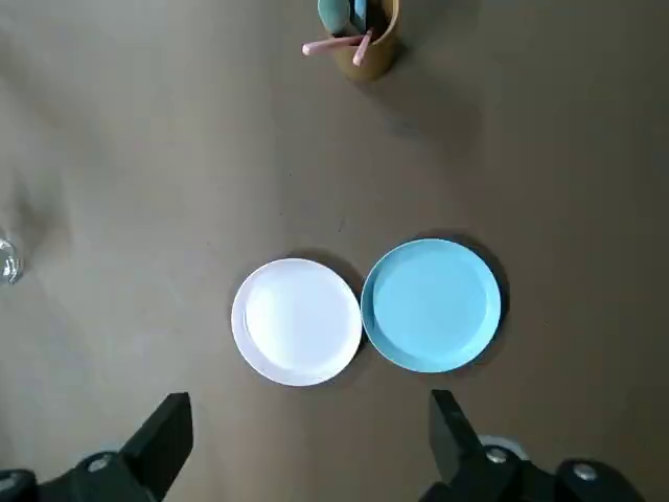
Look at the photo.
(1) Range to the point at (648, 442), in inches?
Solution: 21.5 in
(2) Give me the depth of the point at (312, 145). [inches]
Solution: 21.3 in
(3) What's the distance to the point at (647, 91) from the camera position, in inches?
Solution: 19.1 in
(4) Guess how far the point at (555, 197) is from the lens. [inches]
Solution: 20.3 in
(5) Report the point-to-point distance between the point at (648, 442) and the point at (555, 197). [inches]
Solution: 14.2 in
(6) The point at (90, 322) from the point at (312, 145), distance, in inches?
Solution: 17.1 in
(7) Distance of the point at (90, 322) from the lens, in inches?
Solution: 24.3 in
